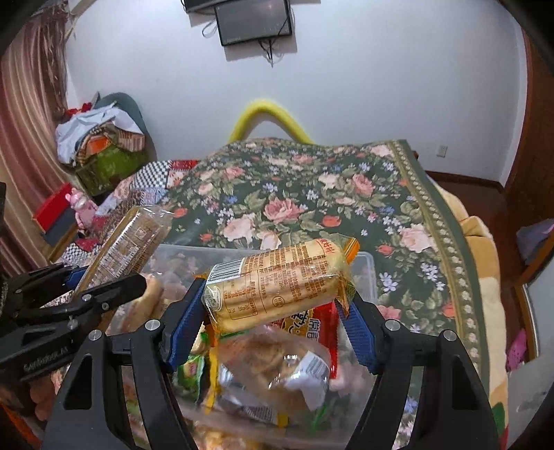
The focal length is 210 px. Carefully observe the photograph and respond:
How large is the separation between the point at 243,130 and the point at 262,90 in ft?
0.991

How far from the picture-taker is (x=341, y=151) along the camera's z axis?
21.26 inches

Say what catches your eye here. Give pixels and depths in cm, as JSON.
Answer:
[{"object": "dark floral blanket", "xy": [304, 193], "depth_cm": 37.7}, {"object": "red packet", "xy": [315, 329], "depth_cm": 18.2}, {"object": "yellow curved tube", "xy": [265, 106], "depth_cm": 114.5}, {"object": "yellow wafer pack", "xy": [277, 287], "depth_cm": 9.7}]

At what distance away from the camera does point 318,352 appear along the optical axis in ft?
0.414

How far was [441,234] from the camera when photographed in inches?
9.62

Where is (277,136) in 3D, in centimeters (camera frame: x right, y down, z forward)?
(4.4, -60.5, 129.3)

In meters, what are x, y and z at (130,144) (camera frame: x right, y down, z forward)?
(-0.982, -0.594, 1.176)

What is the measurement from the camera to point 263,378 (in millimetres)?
114

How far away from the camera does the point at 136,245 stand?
132mm

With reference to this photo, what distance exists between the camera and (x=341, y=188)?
378mm

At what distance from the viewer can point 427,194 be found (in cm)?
31.7

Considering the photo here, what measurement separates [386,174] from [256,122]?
1.081m

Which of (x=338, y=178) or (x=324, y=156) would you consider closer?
(x=338, y=178)

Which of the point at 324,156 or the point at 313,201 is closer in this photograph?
the point at 313,201

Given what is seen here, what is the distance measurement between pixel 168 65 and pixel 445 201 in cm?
157.7

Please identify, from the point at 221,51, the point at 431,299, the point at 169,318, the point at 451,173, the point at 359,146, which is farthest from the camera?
the point at 451,173

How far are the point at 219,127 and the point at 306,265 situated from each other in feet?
4.686

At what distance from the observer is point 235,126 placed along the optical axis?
1267 mm
